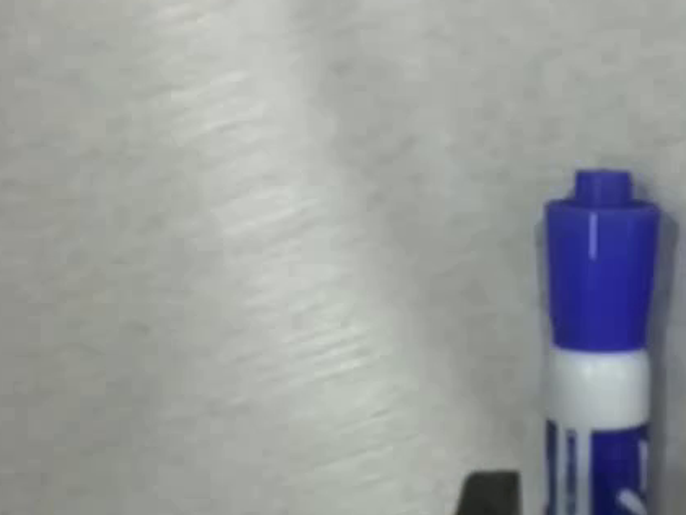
### If I'm looking through this camera, how far away is the point at (484,331) (cm)? Roughly is fine. Number only.
20

### How far is the point at (256,5) from me, looking through this camera (cm)? Roughly is fine. Number only.
21

### For this image, is the point at (457,339) less than 10 cm away from the camera? Write 1 for yes and 0 for no.
0

### Say the depth of the point at (411,339). (Unit: cm) Roughly is fine. Number only.
21

### If I'm looking through this camera, how far away is the point at (118,418) (cm)? Roughly is fine. Number only.
22

### the depth at the point at (214,250) (cm)? Roughly is fine. Number only.
21

